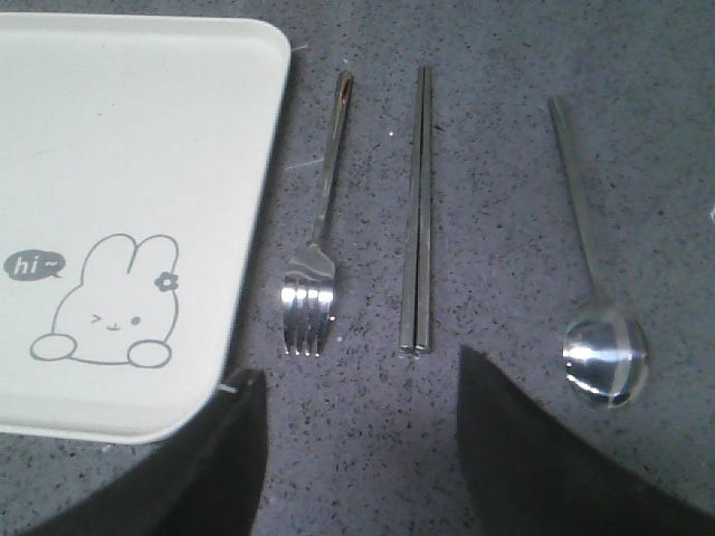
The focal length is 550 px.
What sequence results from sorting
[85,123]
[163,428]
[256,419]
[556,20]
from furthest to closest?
[556,20] > [85,123] > [163,428] > [256,419]

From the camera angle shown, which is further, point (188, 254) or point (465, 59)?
point (465, 59)

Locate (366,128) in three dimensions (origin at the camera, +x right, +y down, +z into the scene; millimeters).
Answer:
(8, -74, 321)

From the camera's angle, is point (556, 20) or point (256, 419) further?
point (556, 20)

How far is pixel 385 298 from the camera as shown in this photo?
267 mm

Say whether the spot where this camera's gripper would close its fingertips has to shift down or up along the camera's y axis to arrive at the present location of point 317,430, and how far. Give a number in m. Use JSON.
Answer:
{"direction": "down", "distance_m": 0.044}

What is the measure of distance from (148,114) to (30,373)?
0.526 ft

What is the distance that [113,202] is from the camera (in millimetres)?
300

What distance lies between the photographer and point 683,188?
0.952 feet

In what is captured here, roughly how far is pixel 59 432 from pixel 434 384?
16.0 cm

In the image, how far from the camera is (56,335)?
10.34 inches

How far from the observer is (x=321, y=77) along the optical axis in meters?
0.343

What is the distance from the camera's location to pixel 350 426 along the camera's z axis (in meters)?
0.238

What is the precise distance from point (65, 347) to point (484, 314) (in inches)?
7.76

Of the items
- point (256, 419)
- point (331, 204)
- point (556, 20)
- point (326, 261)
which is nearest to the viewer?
point (256, 419)

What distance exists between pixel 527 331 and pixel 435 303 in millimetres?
44

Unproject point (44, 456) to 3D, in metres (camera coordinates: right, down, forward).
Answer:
(-0.133, 0.086, 0.237)

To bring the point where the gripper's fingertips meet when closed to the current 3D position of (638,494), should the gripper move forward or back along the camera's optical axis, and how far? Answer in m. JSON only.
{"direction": "back", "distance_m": 0.049}

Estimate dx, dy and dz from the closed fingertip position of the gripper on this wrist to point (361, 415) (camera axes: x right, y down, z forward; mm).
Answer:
(0, 38, 123)

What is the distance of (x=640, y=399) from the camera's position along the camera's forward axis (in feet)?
0.781

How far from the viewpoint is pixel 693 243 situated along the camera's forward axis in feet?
0.897

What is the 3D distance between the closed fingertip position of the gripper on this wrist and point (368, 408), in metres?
0.130

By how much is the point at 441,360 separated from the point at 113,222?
7.28 inches

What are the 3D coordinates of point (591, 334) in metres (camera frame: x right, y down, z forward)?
(0.108, 0.036, 0.251)

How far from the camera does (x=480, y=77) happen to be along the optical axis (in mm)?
337
